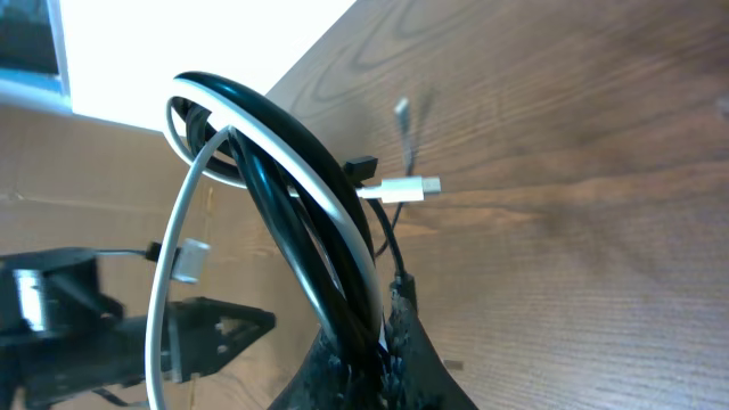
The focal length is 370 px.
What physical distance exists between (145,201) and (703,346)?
42.69 inches

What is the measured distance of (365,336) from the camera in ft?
0.267

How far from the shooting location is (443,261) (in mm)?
333

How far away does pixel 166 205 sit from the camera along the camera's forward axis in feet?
3.281

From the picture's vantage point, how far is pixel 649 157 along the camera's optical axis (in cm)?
21.5

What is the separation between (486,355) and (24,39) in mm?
1056

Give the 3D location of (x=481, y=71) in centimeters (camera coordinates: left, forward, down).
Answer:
(-10.6, 32.6, -11.7)

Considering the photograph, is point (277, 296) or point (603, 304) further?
point (277, 296)

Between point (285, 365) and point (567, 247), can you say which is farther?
point (285, 365)

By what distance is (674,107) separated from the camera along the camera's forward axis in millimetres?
209

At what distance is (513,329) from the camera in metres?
0.271

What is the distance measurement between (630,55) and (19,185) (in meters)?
1.120

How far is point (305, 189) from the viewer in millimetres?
79

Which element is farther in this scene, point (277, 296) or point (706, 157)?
point (277, 296)

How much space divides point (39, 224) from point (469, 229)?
984 millimetres

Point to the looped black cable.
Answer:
(279, 211)

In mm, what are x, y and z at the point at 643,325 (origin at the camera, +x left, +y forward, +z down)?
(-160, 208, 69)

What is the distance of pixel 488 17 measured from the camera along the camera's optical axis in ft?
1.075
